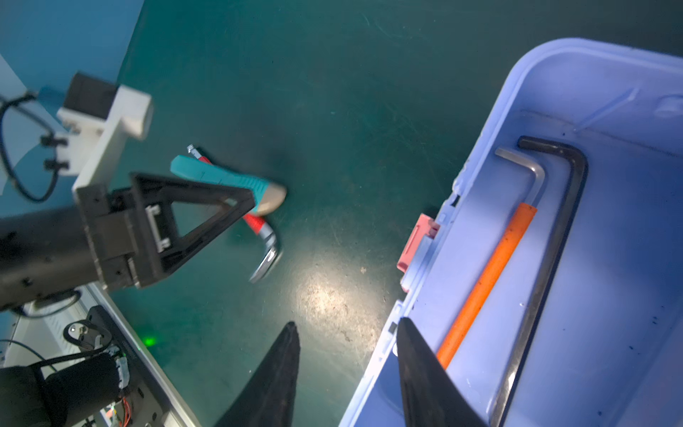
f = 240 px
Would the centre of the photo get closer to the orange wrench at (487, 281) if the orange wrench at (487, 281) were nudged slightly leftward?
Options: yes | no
yes
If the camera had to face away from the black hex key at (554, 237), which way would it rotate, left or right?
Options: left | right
left
